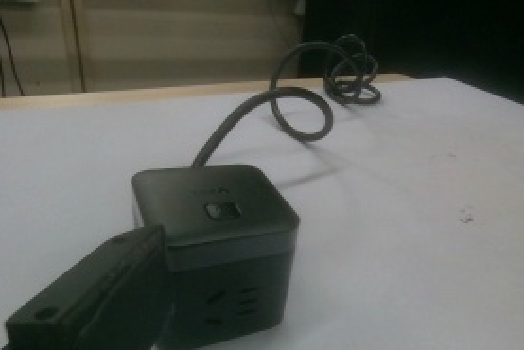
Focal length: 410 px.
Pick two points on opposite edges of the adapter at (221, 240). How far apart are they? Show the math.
Physical size ≈ 7.7 cm
Opposite edges: (209, 168), (237, 336)
Apparent size = sqrt((237 - 209)^2 + (336 - 168)^2) = 170 px
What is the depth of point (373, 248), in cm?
26.3
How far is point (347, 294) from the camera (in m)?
0.22
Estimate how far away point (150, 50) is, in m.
1.42
